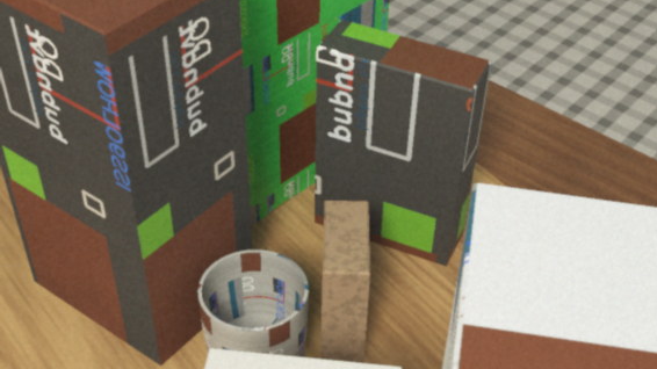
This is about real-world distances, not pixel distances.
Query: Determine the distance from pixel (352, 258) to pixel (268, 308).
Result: 2.3 inches
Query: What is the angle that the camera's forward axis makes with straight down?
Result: 49°
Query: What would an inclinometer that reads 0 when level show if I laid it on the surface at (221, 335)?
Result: 89°
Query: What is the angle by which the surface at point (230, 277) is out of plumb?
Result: 1°
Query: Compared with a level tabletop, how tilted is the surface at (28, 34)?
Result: 90°
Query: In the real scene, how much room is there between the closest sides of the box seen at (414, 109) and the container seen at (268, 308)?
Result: 2.2 inches
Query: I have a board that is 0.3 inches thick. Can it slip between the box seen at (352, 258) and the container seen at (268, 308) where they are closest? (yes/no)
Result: no
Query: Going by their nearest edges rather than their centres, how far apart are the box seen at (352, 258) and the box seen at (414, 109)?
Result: 1.1 inches
